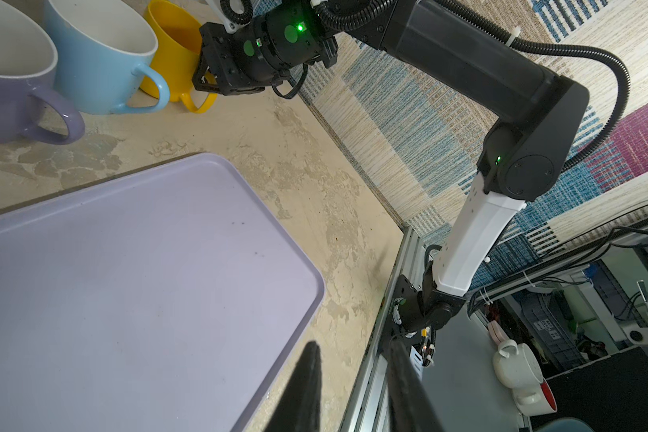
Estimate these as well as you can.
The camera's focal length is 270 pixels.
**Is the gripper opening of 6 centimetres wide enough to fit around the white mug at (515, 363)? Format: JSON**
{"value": false}

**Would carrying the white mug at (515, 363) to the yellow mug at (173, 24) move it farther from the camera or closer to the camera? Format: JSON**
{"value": "closer"}

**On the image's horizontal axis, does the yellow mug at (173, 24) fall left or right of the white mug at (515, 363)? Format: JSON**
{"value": "left"}

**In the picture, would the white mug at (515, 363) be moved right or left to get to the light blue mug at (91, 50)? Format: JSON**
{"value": "left"}

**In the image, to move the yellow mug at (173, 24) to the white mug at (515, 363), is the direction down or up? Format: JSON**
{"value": "down"}

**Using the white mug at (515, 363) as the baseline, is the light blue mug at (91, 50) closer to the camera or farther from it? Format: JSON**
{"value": "closer"}

